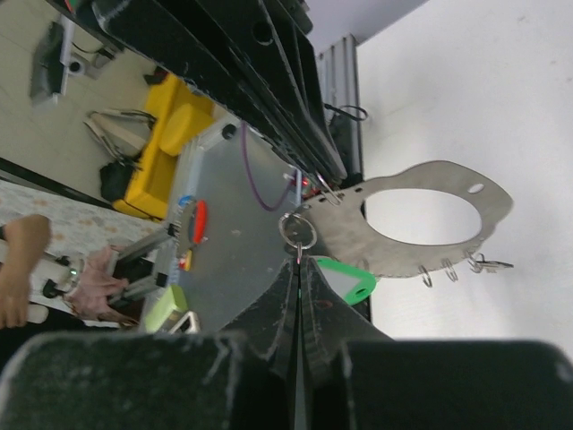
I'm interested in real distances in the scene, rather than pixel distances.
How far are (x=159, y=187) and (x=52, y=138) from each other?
2.467 ft

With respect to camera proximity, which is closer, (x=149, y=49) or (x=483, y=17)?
(x=149, y=49)

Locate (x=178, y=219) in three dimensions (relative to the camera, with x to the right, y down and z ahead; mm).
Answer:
(-253, 10, 923)

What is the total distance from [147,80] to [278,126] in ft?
10.808

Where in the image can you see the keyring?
(449, 270)

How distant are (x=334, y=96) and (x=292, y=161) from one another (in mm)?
557

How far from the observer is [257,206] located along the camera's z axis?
2.414ft

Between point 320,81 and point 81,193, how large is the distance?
2236 mm

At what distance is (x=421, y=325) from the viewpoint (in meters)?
0.417

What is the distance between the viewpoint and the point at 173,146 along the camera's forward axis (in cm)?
242.3

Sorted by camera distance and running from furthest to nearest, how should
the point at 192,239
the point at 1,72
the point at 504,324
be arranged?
the point at 1,72, the point at 192,239, the point at 504,324

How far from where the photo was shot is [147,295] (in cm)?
88.7

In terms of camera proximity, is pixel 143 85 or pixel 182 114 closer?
pixel 182 114

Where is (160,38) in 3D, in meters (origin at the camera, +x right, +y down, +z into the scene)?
(-0.046, -0.065, 0.145)

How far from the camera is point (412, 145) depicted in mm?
532

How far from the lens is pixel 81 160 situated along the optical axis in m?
2.586

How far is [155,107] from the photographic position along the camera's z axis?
2.869 m

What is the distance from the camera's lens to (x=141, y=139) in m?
2.641
